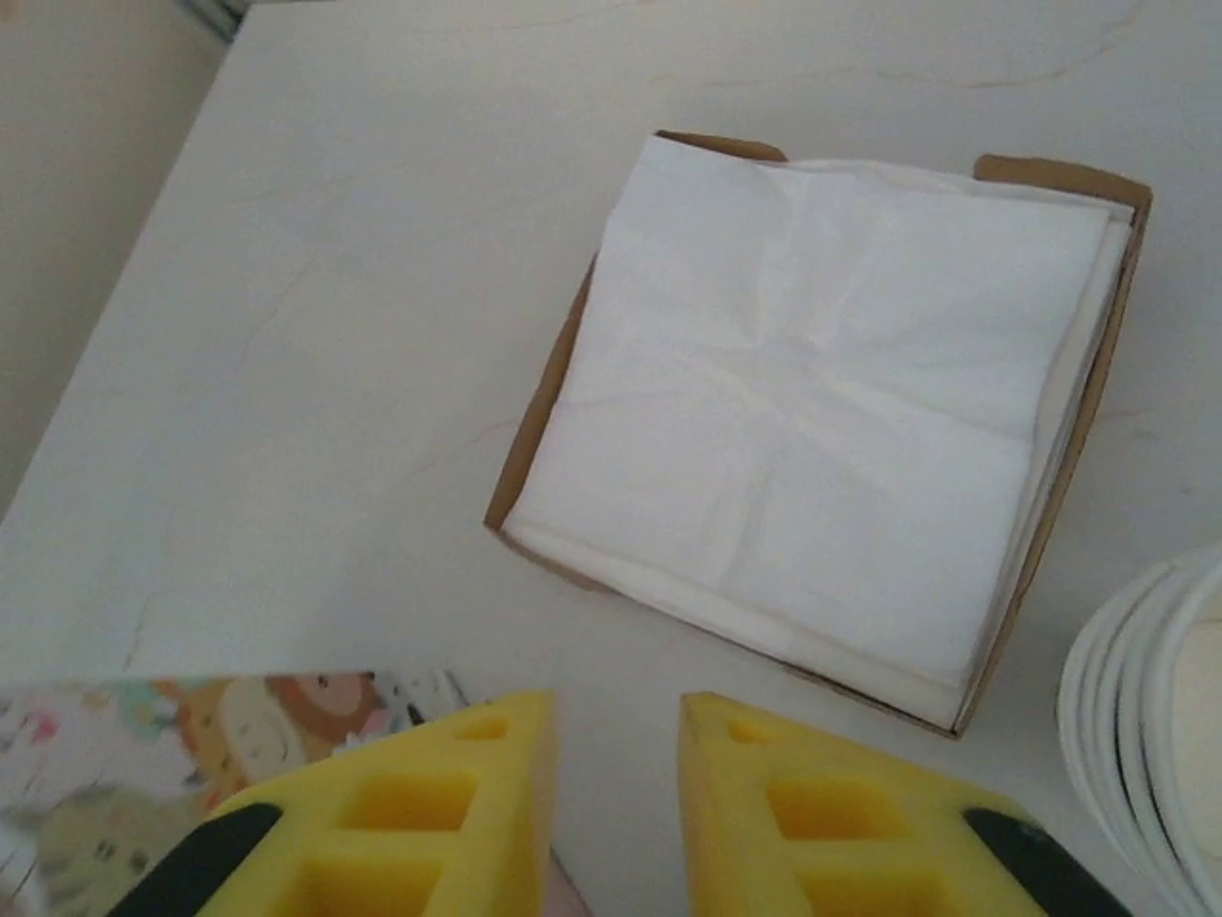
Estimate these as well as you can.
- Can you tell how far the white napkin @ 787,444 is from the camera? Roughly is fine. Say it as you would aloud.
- twelve inches
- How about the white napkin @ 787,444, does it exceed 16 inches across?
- no
